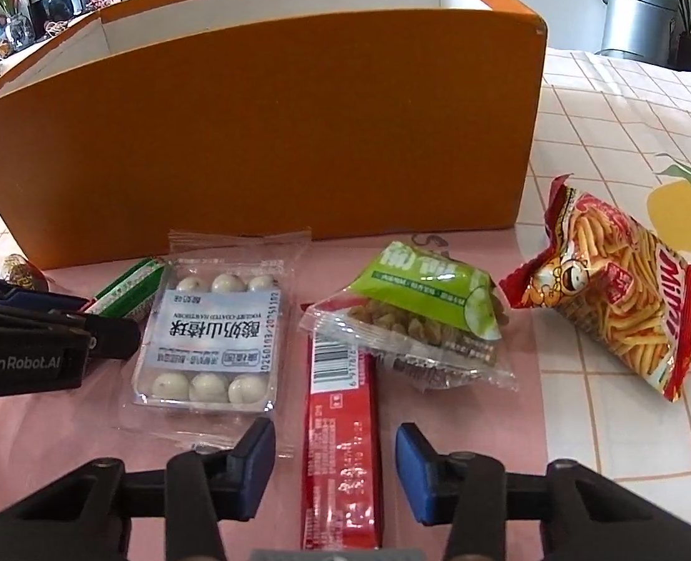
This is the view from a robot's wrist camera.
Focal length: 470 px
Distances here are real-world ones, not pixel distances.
Point (x=148, y=235) lies at a distance from point (x=87, y=129) of about seven centimetres.
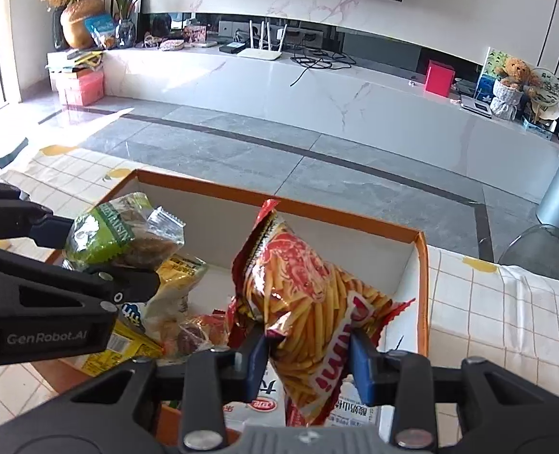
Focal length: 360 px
Point (x=421, y=385) lies at a distance from point (x=409, y=204) of about one hundred twenty-five centimetres.
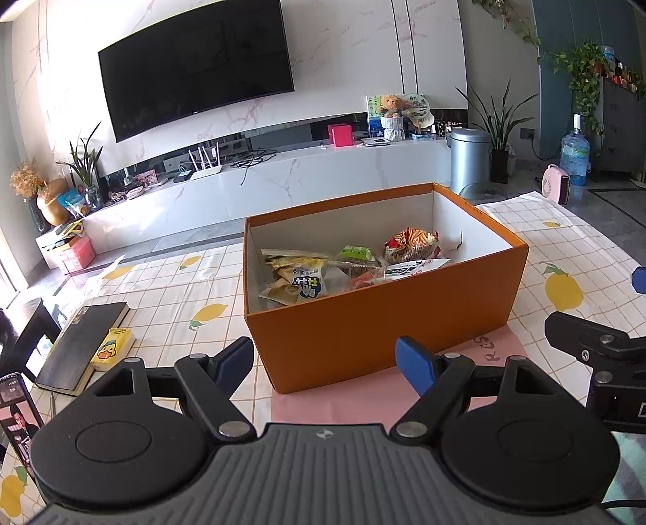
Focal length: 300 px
Point (x=77, y=277) lies at a distance from point (x=381, y=91) of about two hundred twenty-nine centimetres.
